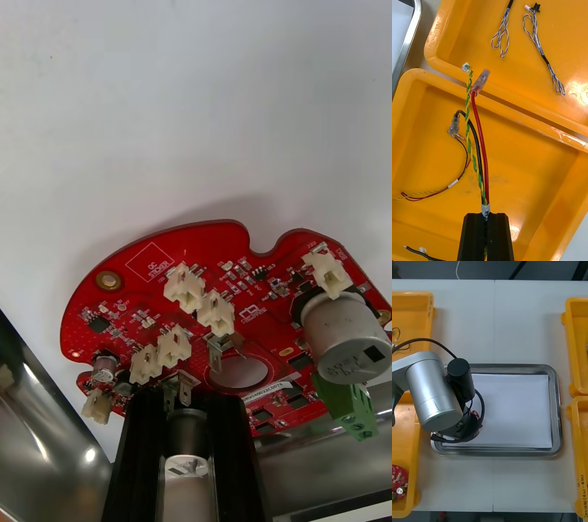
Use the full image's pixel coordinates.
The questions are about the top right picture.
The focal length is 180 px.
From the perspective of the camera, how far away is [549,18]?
11.72 inches

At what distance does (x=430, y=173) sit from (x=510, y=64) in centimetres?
24.1

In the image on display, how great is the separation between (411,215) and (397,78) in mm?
258

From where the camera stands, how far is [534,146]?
0.341 meters

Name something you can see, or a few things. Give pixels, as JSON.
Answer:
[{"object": "cable", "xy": [475, 140]}]

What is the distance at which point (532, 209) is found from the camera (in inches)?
14.43

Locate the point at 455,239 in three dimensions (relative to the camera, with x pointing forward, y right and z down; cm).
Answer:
(36.6, -7.1, 22.0)

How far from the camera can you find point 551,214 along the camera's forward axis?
357mm

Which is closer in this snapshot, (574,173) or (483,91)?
(483,91)

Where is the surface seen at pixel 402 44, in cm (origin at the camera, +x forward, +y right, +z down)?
(27.8, -13.5, -13.4)

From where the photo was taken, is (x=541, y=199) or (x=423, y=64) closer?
(x=423, y=64)

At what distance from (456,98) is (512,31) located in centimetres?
14.2

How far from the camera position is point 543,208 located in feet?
1.206

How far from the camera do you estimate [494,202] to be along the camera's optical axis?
0.357 m

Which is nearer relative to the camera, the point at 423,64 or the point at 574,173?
the point at 423,64

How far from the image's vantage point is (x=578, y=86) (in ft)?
1.061

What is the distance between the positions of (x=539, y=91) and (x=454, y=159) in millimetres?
195

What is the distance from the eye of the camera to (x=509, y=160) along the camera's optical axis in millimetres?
342
